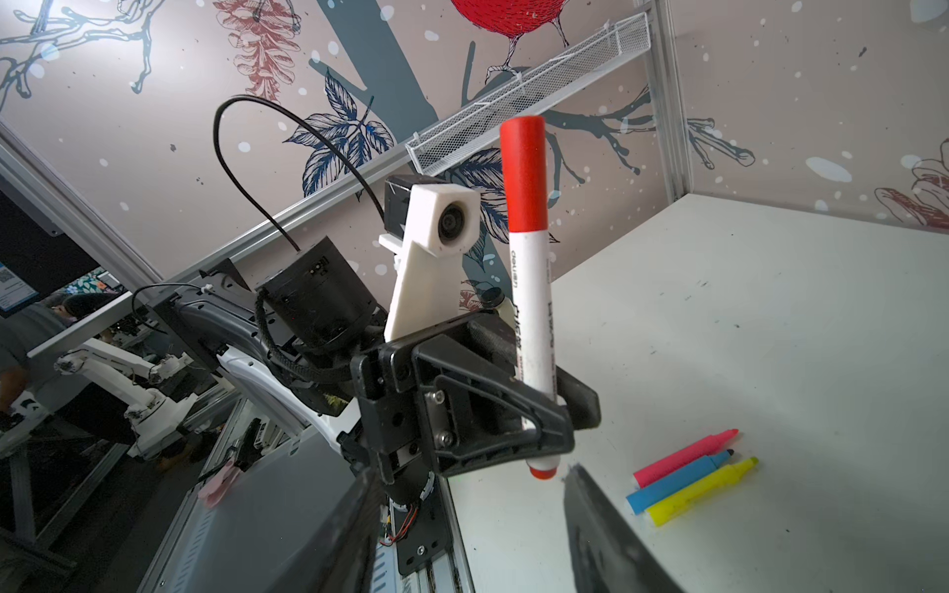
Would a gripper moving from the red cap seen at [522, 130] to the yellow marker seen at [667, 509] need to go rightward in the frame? Yes
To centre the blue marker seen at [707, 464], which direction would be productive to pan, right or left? Right
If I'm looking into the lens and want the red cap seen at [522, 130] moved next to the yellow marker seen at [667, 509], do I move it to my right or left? Left
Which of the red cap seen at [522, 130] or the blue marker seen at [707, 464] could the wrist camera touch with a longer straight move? The blue marker
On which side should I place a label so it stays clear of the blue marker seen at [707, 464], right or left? Left
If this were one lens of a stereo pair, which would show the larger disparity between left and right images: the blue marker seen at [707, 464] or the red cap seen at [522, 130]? The red cap
